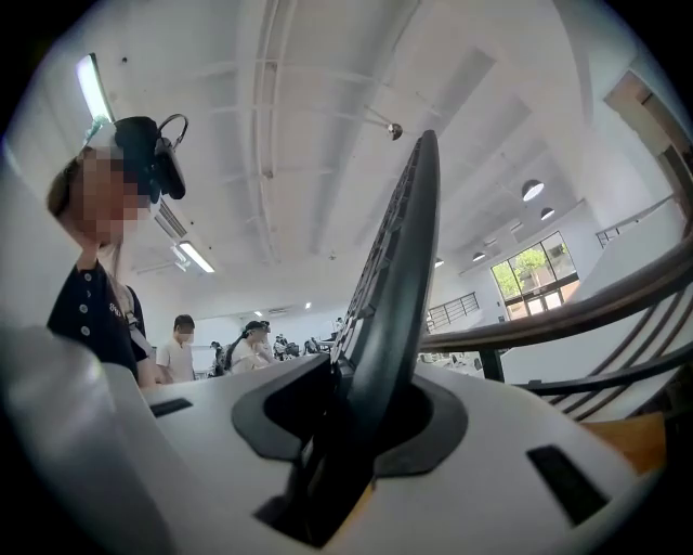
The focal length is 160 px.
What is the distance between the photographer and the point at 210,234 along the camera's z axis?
8.928 ft

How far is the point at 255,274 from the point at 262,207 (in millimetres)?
2424

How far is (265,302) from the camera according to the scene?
4619 mm

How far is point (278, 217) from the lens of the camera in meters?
3.12

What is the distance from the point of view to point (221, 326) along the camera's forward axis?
174.47 inches

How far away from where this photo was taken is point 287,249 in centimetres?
424.5

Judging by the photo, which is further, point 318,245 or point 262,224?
point 318,245

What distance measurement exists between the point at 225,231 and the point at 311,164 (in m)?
2.18

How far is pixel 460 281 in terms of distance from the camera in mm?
5710

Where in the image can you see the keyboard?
(396,293)

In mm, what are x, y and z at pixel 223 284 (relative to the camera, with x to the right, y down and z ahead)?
(-3694, 220, 4093)

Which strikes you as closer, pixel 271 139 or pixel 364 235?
pixel 271 139

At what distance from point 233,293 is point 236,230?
2.21m

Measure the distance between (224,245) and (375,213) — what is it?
3666 millimetres

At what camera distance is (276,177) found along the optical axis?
7.529ft

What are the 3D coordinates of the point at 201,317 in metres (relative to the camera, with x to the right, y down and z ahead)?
(-4.382, 1.183, 3.804)

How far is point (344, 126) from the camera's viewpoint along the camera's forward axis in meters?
1.86
